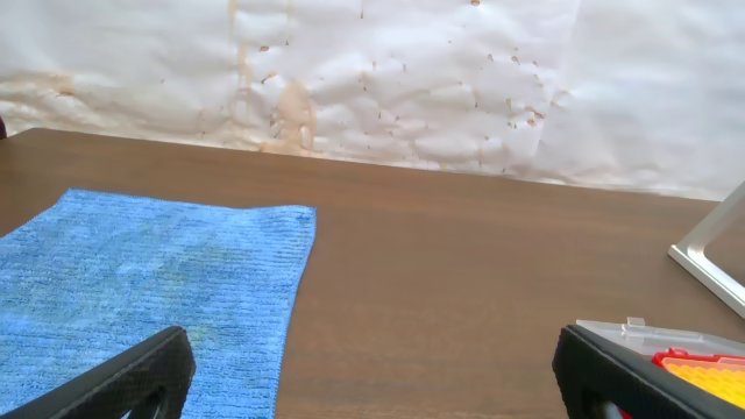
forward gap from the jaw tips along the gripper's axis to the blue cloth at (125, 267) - 20.1 centimetres.
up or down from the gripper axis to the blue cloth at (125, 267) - Down.
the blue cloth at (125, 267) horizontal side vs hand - Left.
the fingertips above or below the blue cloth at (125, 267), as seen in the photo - Below.
